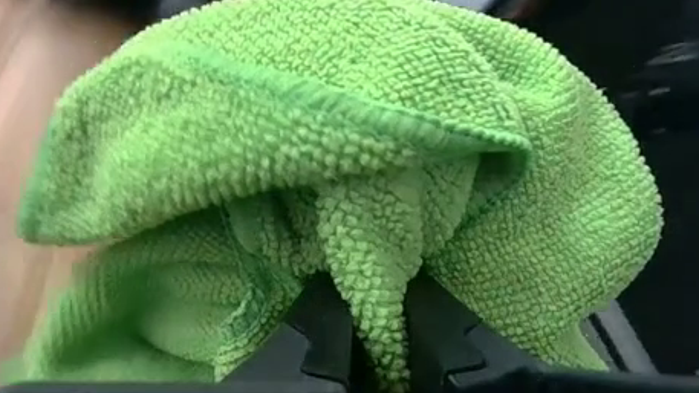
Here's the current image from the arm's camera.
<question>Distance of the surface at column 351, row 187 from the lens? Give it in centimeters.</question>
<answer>8.2</answer>
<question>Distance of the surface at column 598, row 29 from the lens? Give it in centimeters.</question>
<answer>49.7</answer>
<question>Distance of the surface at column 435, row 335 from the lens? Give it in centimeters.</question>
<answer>7.1</answer>
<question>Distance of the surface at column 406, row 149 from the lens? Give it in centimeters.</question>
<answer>8.0</answer>
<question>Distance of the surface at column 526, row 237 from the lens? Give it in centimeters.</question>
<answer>10.2</answer>
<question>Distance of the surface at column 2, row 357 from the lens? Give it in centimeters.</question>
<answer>19.0</answer>
